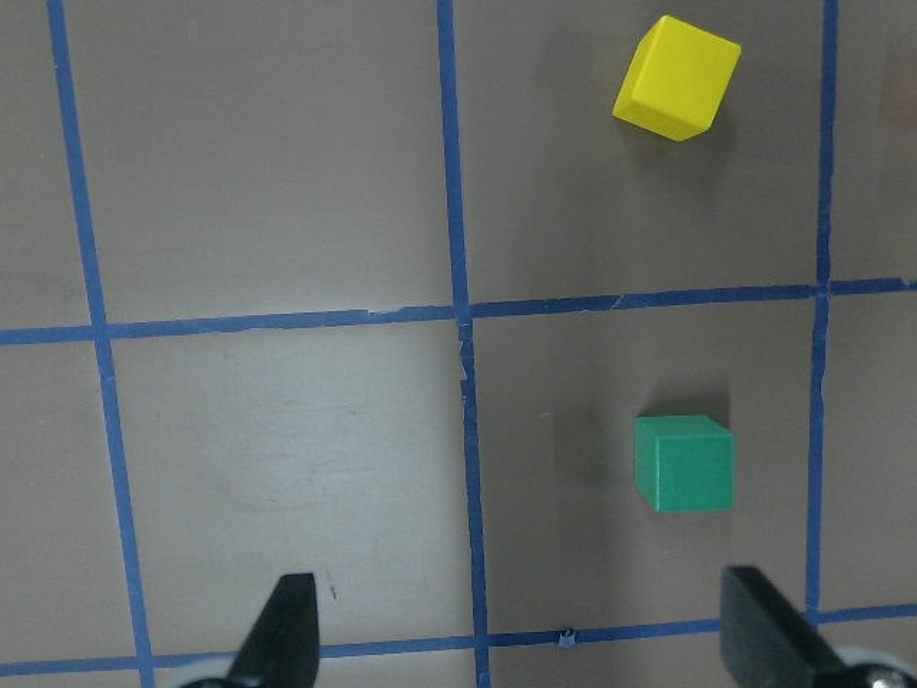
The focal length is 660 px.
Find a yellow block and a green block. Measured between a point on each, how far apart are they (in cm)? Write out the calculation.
Yellow block: at (677, 75), depth ≈ 37.7 cm
Green block: at (687, 462), depth ≈ 41.0 cm
Offset in the image plane ≈ 22.6 cm
Depth offset = 41.0 - 37.7 = 3.3 cm
Total distance = √(offset in the image plane² + depth offset²) = √(22.6² + 3.3²) = 22.8 cm
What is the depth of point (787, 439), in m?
0.46
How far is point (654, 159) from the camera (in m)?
0.43
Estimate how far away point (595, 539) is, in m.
0.47
